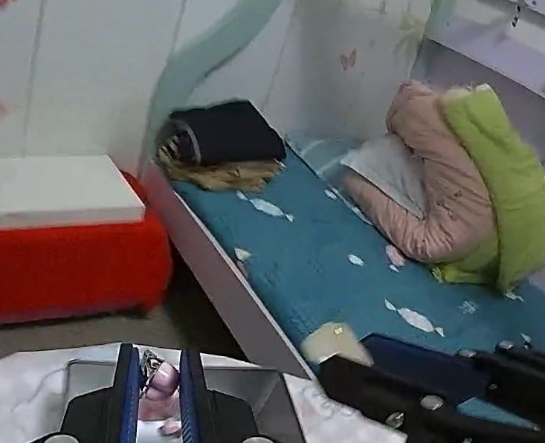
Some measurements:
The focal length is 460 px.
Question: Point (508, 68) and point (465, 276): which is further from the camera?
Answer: Farther: point (508, 68)

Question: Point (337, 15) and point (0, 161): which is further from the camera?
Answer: Farther: point (337, 15)

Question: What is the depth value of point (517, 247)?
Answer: The camera is 1.2 m from point (517, 247).

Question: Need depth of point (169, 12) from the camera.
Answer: Maybe 1.2 m.

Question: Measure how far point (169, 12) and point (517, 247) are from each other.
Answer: roughly 1.2 m

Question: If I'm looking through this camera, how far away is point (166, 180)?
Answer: 1.3 m, roughly.

